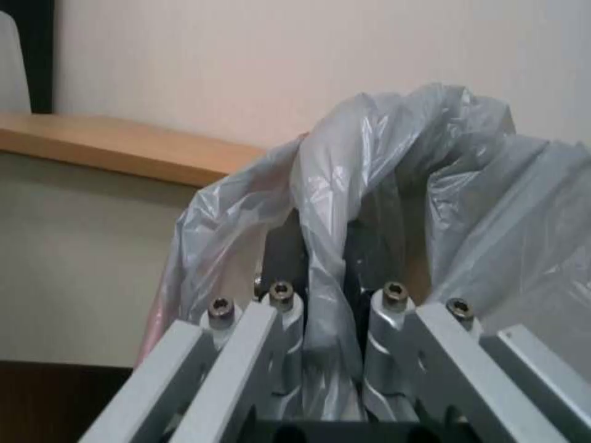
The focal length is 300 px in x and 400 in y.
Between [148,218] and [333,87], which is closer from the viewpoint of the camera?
[148,218]

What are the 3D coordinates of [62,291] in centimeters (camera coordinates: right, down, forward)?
(-20.9, 4.7, 26.7)

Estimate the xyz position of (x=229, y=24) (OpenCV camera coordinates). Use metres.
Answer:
(-0.122, -0.275, 0.557)

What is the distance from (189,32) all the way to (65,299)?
42.1 cm

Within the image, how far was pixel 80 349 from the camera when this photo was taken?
278 millimetres

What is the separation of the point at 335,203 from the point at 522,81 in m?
0.741

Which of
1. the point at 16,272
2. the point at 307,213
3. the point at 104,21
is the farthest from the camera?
the point at 104,21

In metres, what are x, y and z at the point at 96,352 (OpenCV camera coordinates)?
(-0.187, 0.092, 0.280)

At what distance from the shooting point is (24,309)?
0.266 meters

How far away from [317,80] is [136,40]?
337 mm

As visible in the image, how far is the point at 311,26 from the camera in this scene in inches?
22.65

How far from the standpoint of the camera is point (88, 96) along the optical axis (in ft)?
1.778

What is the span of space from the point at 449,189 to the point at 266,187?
9.6cm

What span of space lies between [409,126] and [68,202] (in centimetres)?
27.2

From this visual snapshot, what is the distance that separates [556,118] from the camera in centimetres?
66.5

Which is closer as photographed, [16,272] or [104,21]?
[16,272]

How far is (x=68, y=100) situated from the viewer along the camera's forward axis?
1.762 feet

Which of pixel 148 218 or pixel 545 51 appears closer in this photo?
pixel 148 218

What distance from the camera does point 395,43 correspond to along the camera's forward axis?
59.9 cm

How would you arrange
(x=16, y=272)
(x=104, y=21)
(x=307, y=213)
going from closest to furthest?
(x=307, y=213)
(x=16, y=272)
(x=104, y=21)

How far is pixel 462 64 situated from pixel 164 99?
600 mm

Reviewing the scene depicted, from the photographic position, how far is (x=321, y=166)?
0.128 m

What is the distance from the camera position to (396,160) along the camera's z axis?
13.4 cm
